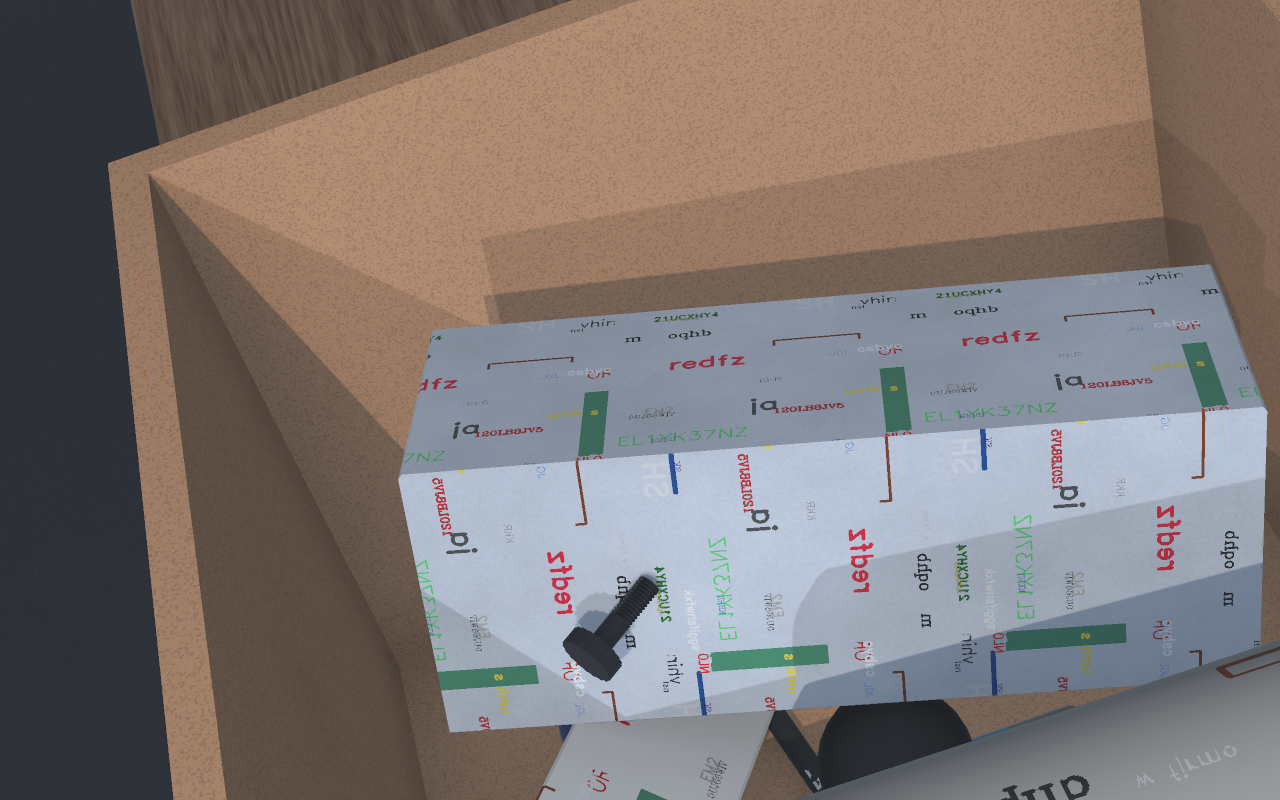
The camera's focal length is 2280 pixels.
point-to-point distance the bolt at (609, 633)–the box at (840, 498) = 63 millimetres
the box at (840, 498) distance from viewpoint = 537 millimetres
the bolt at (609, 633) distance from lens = 540 millimetres
